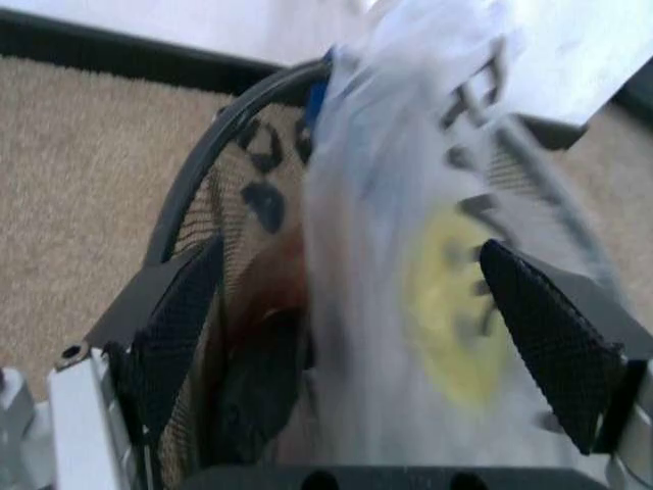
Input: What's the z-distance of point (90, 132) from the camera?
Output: 39.1 centimeters.
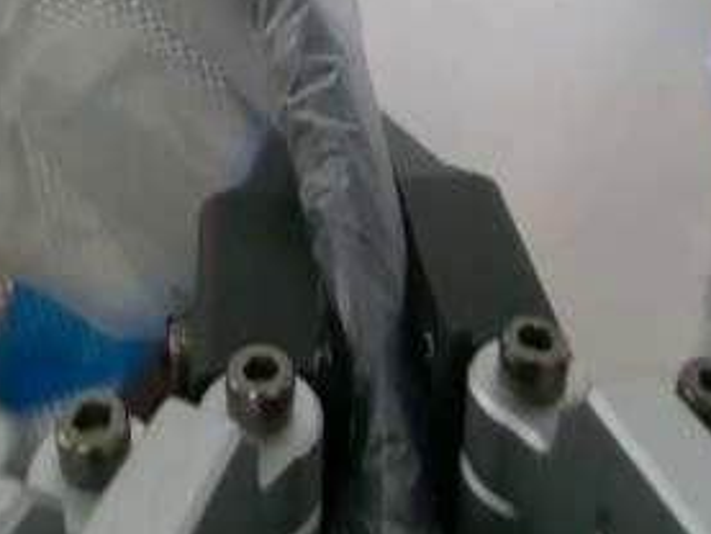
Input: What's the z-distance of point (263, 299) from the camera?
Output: 10.4 centimeters.
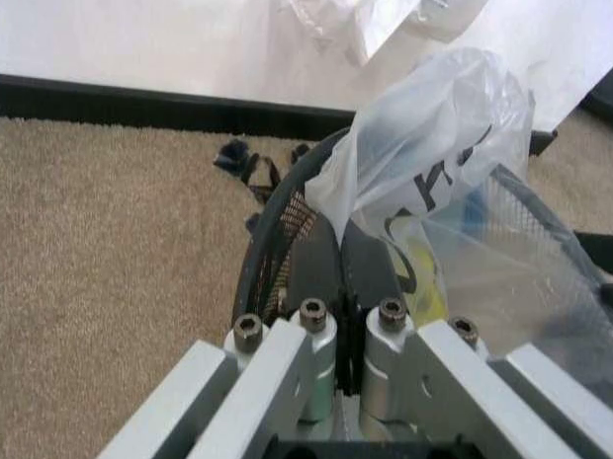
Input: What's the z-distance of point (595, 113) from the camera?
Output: 83.9 centimeters.
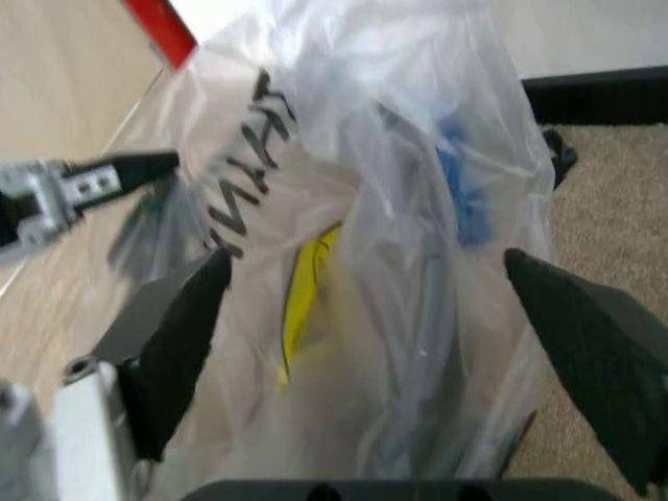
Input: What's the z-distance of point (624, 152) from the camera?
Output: 35.6 centimeters.
